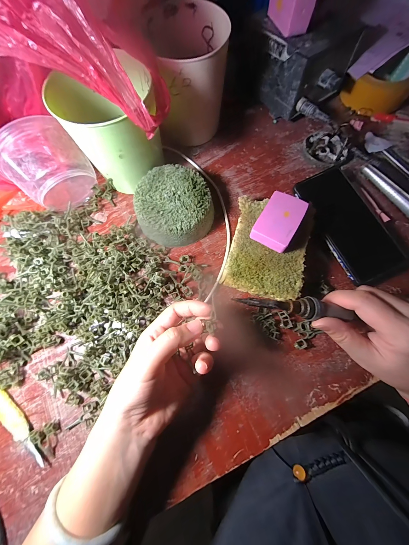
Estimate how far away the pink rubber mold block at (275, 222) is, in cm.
24.2
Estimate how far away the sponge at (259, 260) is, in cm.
26.5
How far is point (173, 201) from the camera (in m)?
0.263
